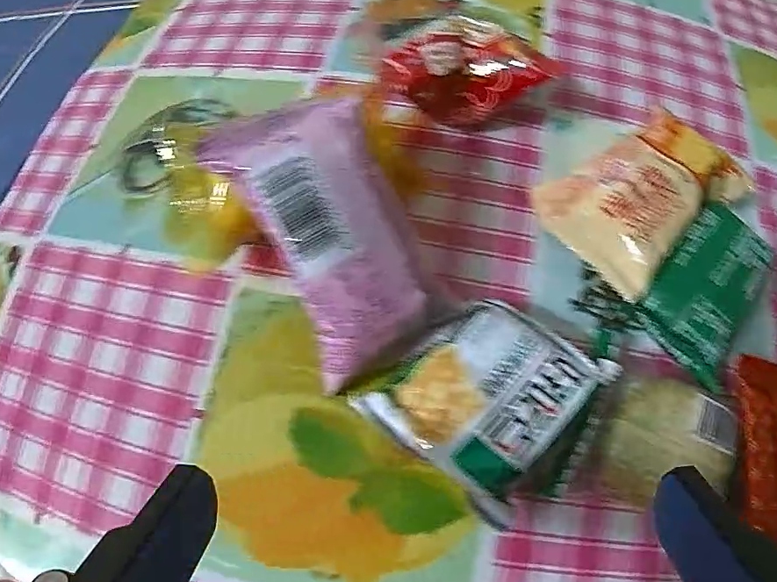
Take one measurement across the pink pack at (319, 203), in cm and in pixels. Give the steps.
Real size ≈ 9.4 cm
Edge pixels: (269, 112), (400, 347)
Size in pixels = √((400 − 269)² + (347 − 112)²) = 269 px
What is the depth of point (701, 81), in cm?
28.4
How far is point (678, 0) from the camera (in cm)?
32.0
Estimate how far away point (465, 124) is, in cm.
26.2
